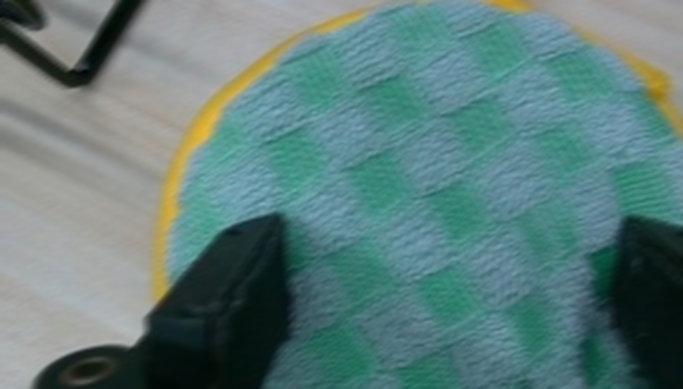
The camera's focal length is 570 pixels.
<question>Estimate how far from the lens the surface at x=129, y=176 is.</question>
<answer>roughly 0.143 m</answer>
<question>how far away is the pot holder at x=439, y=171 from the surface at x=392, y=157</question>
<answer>roughly 0.009 m</answer>
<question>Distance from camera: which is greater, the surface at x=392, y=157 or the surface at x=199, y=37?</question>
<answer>the surface at x=199, y=37</answer>
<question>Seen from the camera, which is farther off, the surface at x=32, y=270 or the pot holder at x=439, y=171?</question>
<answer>the surface at x=32, y=270</answer>
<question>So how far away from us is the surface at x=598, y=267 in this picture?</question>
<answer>roughly 0.093 m</answer>
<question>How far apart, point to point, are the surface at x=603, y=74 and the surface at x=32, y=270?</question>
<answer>roughly 0.135 m</answer>
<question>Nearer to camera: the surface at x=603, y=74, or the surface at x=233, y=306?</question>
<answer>the surface at x=233, y=306</answer>
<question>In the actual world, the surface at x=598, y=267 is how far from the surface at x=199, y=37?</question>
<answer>roughly 0.111 m</answer>
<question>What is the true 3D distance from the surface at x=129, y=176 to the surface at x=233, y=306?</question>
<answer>roughly 0.086 m</answer>
